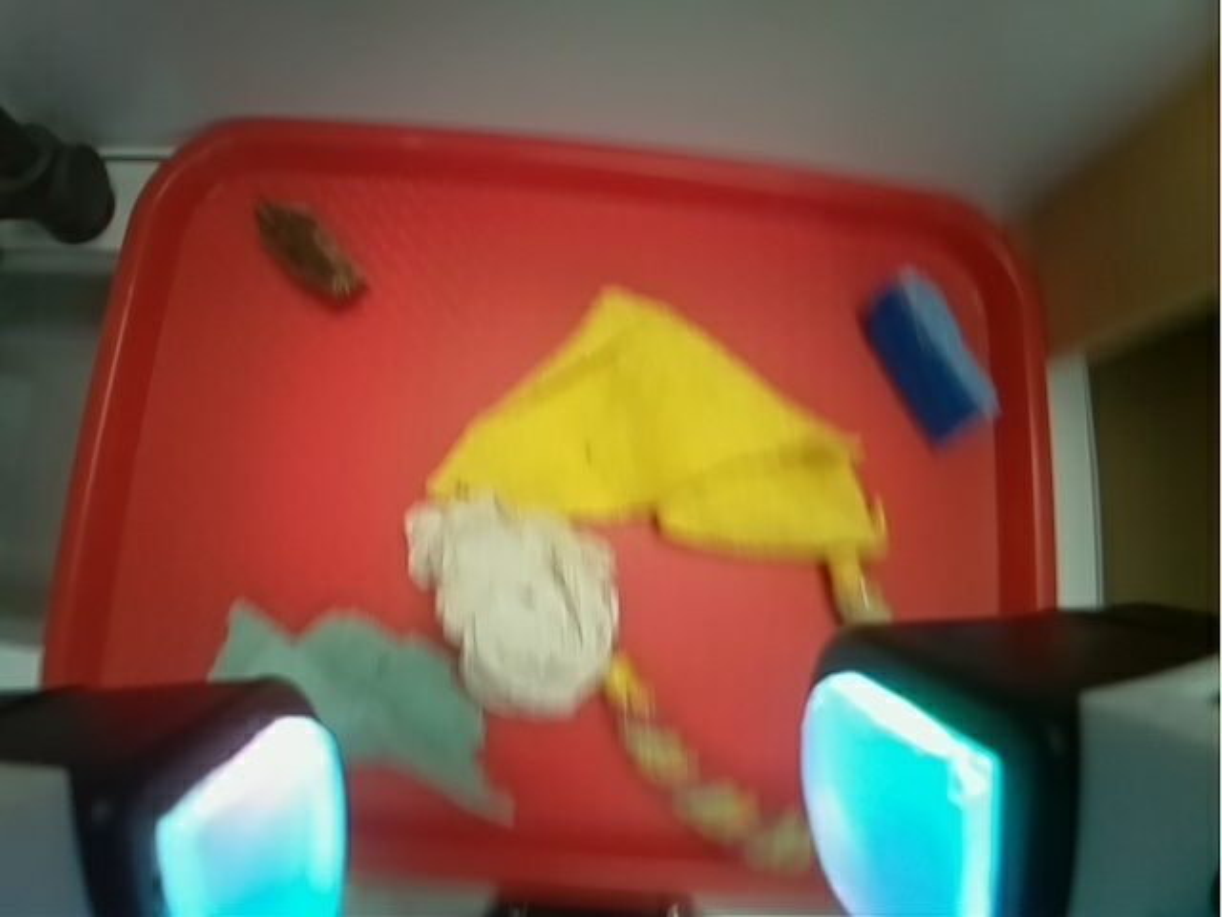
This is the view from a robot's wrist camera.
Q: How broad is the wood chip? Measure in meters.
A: About 0.023 m.
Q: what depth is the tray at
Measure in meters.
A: About 0.255 m.
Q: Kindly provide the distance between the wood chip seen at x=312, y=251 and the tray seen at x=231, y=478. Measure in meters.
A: About 0.100 m.
